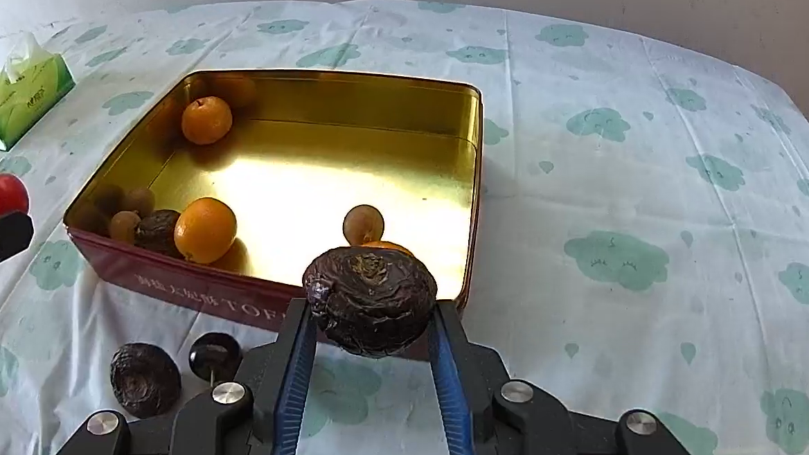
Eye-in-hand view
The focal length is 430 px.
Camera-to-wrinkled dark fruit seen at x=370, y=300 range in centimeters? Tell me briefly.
11.1 cm or so.
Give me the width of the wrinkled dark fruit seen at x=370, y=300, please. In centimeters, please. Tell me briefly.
roughly 3.5 cm
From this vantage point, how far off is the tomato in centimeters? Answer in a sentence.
It's 13.9 cm away.
